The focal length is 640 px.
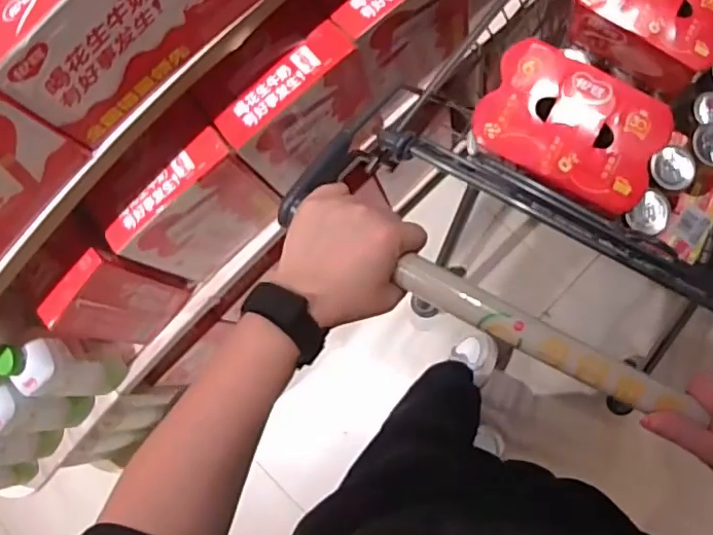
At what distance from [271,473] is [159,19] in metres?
1.186

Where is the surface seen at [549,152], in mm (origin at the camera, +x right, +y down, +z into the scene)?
(199, -119, 627)

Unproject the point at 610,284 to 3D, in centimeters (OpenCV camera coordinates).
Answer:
(59.6, 4.7, 141.7)

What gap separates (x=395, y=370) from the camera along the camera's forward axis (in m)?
1.461

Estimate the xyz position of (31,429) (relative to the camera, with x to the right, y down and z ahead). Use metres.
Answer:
(-0.509, 0.252, 0.867)

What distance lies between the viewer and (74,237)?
2.365 feet

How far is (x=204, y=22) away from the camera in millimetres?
556

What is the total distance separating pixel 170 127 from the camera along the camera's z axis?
27.43 inches

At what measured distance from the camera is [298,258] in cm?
43.5

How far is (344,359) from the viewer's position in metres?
1.478

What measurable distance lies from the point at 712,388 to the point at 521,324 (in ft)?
0.491

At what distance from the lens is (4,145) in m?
0.482

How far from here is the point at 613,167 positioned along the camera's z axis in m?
0.614

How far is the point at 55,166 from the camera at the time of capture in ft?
1.862
